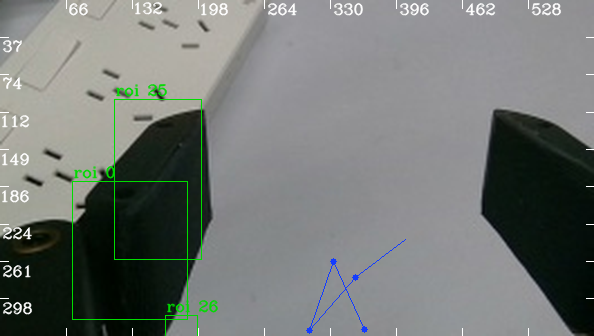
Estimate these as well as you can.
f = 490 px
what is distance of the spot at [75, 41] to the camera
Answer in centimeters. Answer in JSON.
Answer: {"estimate_cm": 22.0}
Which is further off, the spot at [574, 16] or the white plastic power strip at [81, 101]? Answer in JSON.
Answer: {"estimate": "spot at [574, 16]"}
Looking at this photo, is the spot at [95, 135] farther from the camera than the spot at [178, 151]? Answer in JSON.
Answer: {"estimate": true}
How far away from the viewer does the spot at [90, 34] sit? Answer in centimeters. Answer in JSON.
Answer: {"estimate_cm": 22.4}
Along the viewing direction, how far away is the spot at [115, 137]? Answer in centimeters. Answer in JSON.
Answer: {"estimate_cm": 20.8}
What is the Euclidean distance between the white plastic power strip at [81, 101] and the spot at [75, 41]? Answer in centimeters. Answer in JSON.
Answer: {"estimate_cm": 3.1}
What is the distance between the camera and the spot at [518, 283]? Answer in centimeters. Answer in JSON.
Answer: {"estimate_cm": 23.7}
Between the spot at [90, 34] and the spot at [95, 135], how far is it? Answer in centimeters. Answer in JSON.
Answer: {"estimate_cm": 5.2}
